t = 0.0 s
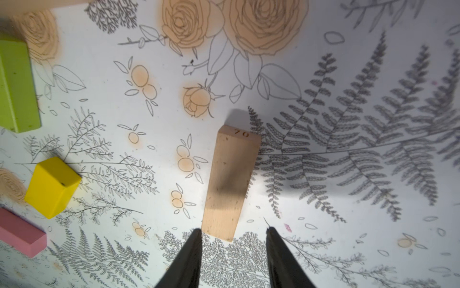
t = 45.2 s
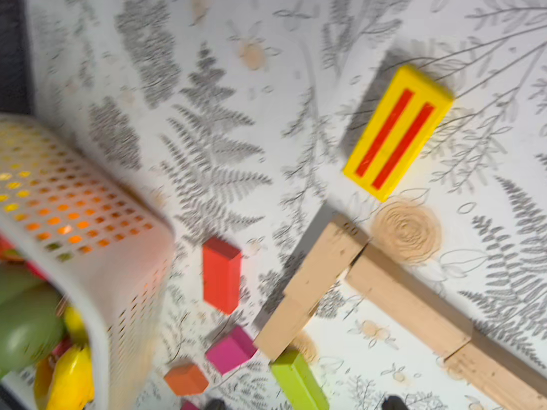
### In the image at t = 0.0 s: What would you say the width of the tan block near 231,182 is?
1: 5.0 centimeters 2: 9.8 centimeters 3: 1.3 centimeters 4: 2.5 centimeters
4

